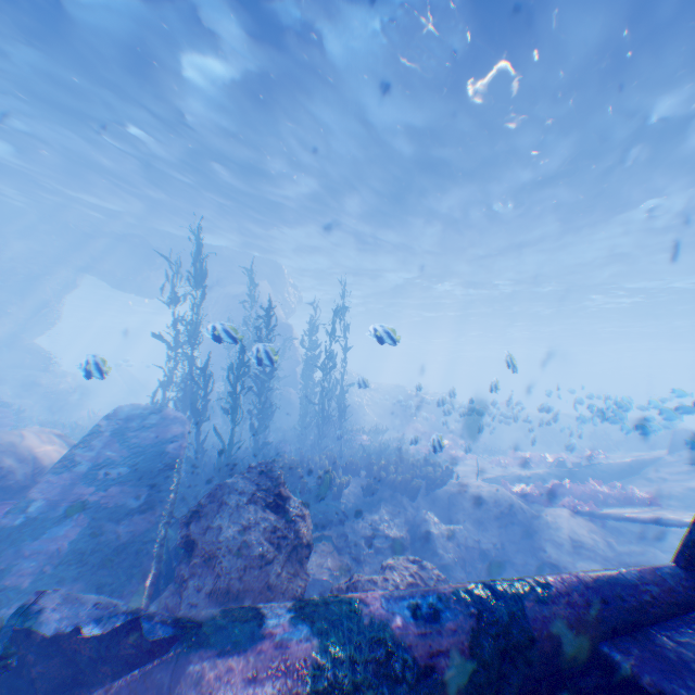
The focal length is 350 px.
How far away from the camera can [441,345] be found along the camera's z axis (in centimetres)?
6259

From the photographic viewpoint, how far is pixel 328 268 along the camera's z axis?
89.5 feet

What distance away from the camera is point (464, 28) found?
8891 mm

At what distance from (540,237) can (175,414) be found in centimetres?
2032

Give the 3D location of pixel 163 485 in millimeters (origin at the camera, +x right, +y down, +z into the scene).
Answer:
(-3044, 2289, 5746)

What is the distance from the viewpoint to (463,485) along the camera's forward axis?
1173 cm

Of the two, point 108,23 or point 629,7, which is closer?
point 629,7

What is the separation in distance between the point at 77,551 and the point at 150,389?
38.2 metres

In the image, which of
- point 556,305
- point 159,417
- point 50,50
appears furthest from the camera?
point 556,305

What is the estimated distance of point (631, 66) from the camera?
9531mm

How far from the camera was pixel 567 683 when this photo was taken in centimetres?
202

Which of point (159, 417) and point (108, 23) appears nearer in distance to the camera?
point (159, 417)

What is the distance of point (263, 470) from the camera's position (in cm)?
429

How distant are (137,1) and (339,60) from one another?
5270 mm

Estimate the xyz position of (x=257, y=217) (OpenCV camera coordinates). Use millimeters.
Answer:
(-5112, -7405, 19828)

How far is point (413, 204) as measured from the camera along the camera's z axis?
56.5 ft

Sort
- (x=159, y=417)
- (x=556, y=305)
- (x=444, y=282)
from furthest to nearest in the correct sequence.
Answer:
(x=556, y=305) > (x=444, y=282) > (x=159, y=417)

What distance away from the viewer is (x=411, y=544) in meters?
9.08

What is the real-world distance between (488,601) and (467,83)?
1287 cm

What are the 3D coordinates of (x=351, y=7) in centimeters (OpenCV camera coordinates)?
(9, -842, 859)

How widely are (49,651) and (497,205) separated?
1928 centimetres

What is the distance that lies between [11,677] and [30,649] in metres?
0.23
